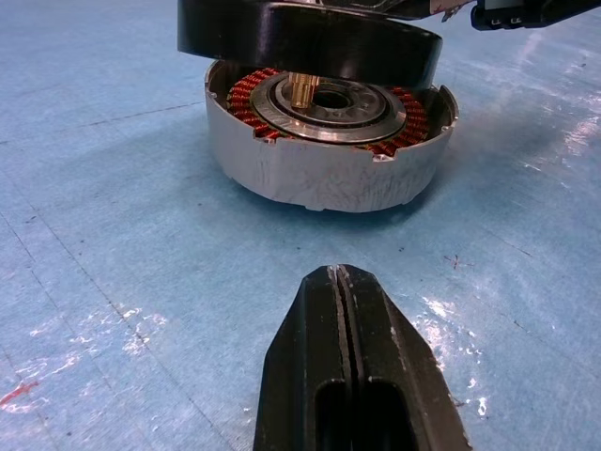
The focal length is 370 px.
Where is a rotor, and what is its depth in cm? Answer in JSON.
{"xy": [310, 42], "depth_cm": 9.5}
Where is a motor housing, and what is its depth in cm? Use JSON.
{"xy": [324, 169], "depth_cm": 11.5}
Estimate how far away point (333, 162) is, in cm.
11.3
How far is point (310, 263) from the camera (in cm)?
12.2
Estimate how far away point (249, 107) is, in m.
0.136
